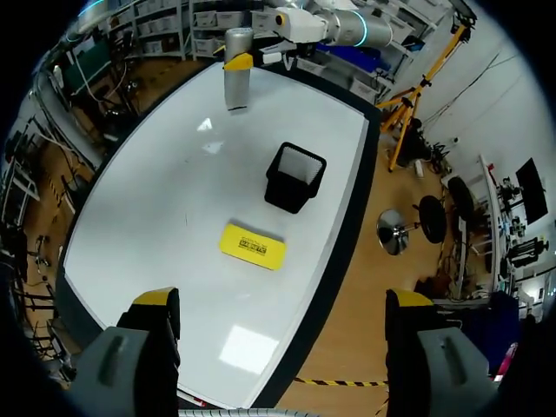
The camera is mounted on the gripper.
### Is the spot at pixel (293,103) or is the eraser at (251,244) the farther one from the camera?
the spot at pixel (293,103)

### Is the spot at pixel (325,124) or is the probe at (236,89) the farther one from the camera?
the spot at pixel (325,124)

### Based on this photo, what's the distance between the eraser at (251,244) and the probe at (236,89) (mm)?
about 298 mm

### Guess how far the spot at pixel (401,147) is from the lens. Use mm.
about 1452 mm

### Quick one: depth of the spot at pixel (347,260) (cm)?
about 35.1 cm

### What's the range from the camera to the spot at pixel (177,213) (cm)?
about 31.4 cm

